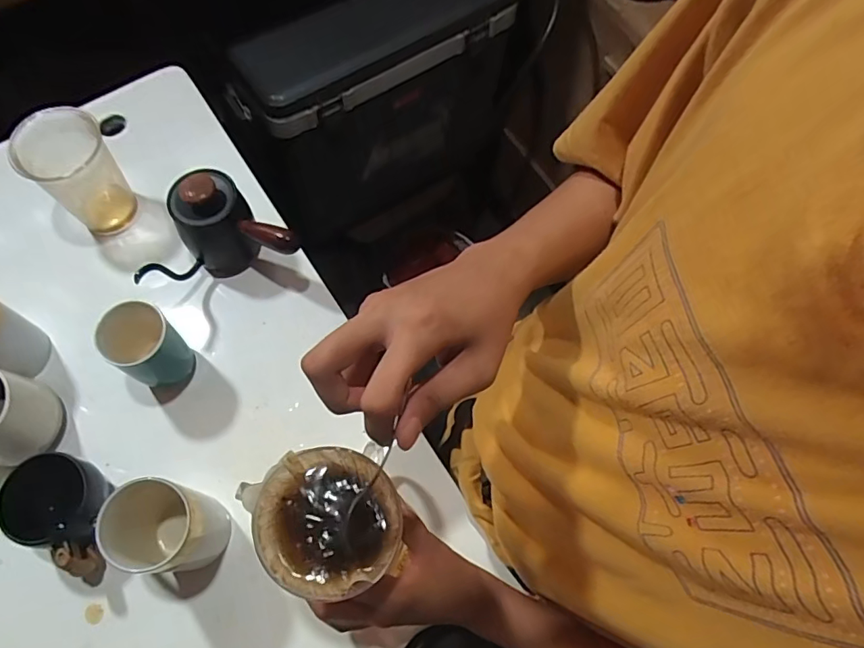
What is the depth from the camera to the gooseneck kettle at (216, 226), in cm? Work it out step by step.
Edge pixels: (144, 265), (290, 254)
Physical span parallel to the image plane: about 15.5 cm
Span in pixels = sqrt((290 - 144)^2 + (265 - 254)^2) = 146 px
Focal length: about 500 px
Distance from the camera = focal length * physical span / span in pixels = 500 * 15.5 / 146 = 53.1 cm
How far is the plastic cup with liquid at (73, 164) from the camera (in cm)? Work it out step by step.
Edge pixels: (19, 124), (134, 219)
Physical span parallel to the image plane: about 16.3 cm
Span in pixels = sqrt((134 - 19)^2 + (219 - 124)^2) = 149 px
Distance from the camera = focal length * physical span / span in pixels = 500 * 16.3 / 149 = 54.7 cm
